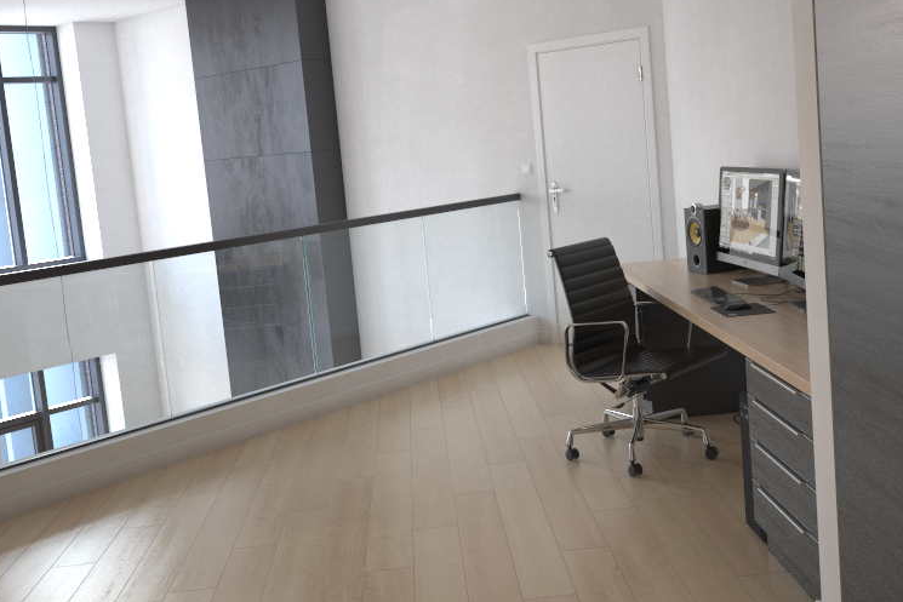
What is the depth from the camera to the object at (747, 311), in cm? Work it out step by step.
Edge pixels: (715, 311), (770, 308)
Real size across the view ≈ 22.0 cm
Size in the image = sqrt((770 - 715)^2 + (311 - 308)^2) = 55 px
Focal length ≈ 1070 px
Distance = focal length * real size / size in the image = 1070 * 22.0 / 55 = 428.0 cm
